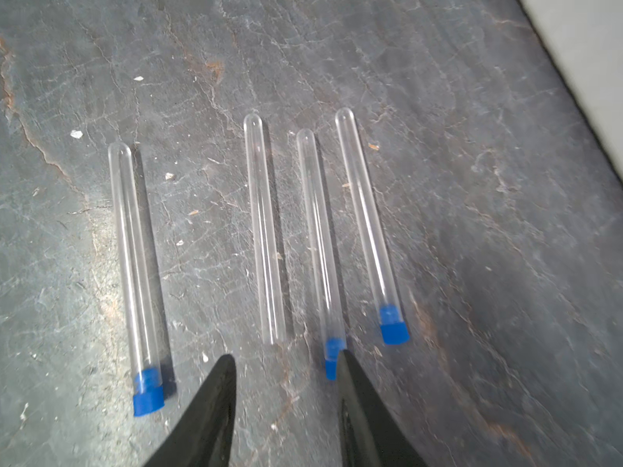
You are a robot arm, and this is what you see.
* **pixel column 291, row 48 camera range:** 21.6cm
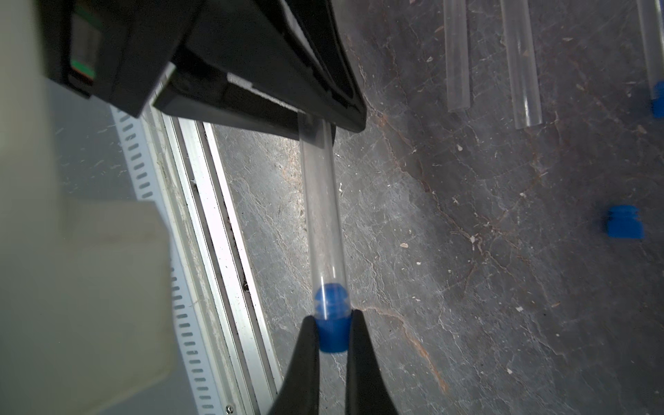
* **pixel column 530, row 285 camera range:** 18.7cm
